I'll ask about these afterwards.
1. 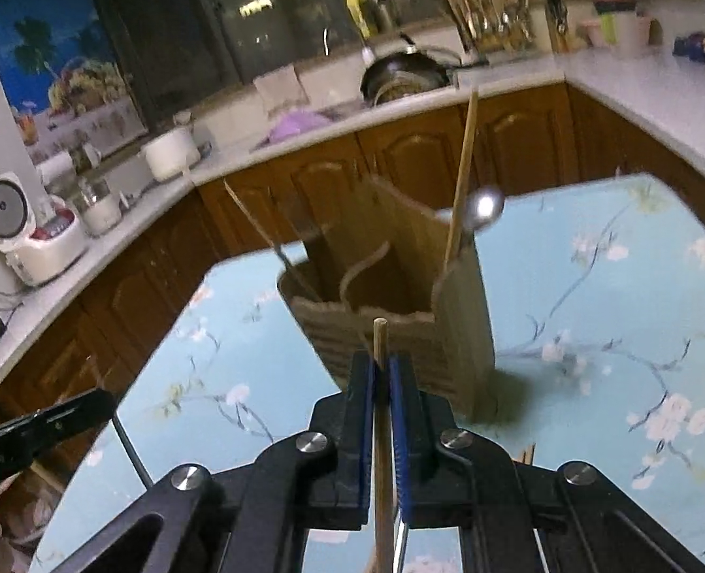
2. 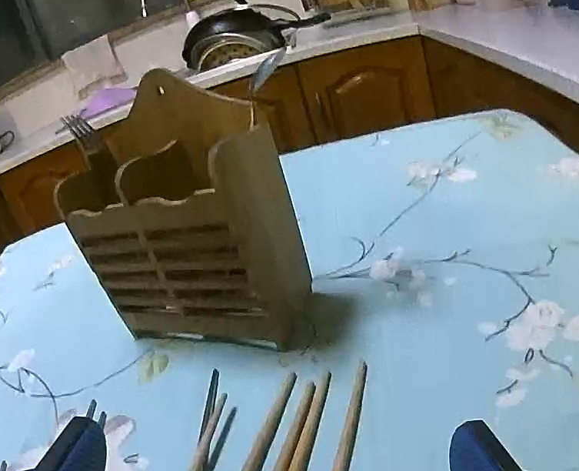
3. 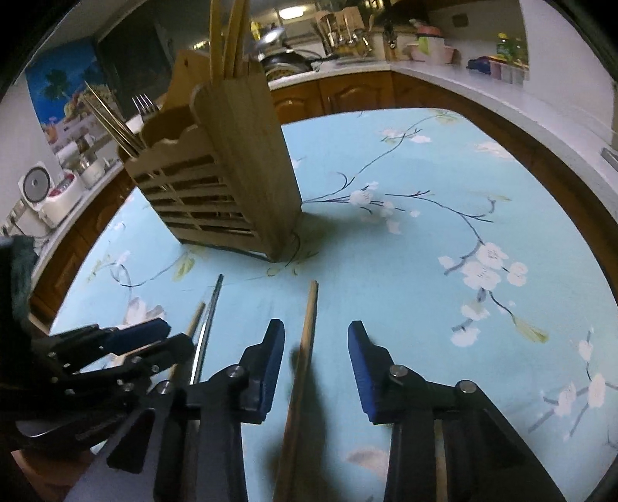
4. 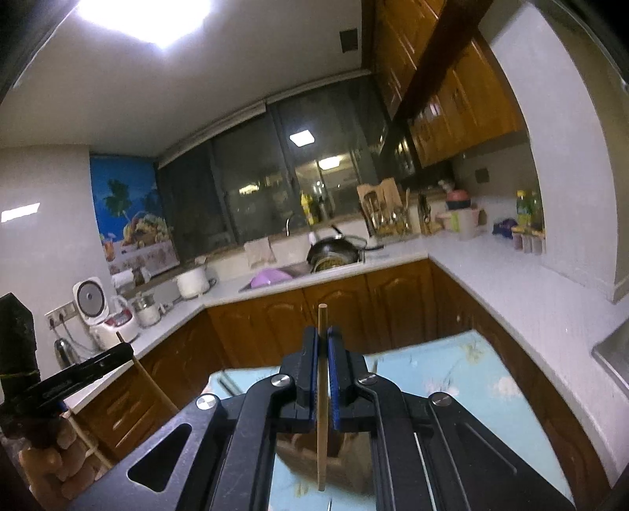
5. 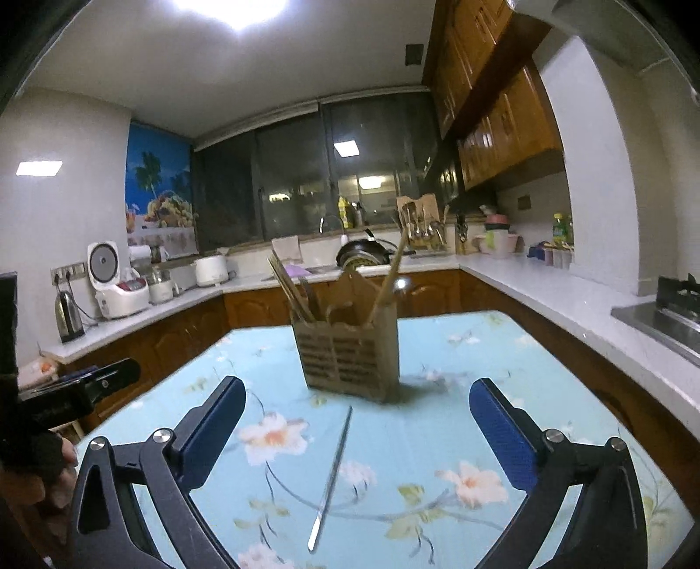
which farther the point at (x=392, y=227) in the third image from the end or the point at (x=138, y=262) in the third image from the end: the point at (x=138, y=262) in the third image from the end
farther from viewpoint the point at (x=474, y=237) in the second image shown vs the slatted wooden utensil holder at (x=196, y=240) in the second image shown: the point at (x=474, y=237) in the second image shown
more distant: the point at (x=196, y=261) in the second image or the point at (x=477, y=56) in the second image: the point at (x=477, y=56) in the second image
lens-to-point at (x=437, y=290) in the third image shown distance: 0.13 meters
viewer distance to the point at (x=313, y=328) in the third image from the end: 0.14 meters
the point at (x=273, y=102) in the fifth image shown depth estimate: 1.73 meters
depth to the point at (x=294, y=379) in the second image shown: 0.27 meters
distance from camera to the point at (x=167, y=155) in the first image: 1.65 meters
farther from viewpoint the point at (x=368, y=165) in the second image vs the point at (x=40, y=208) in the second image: the point at (x=40, y=208) in the second image
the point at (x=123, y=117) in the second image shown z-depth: 1.30 meters
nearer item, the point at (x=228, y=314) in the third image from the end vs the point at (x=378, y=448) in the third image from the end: the point at (x=378, y=448) in the third image from the end
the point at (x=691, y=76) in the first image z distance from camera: 0.62 meters
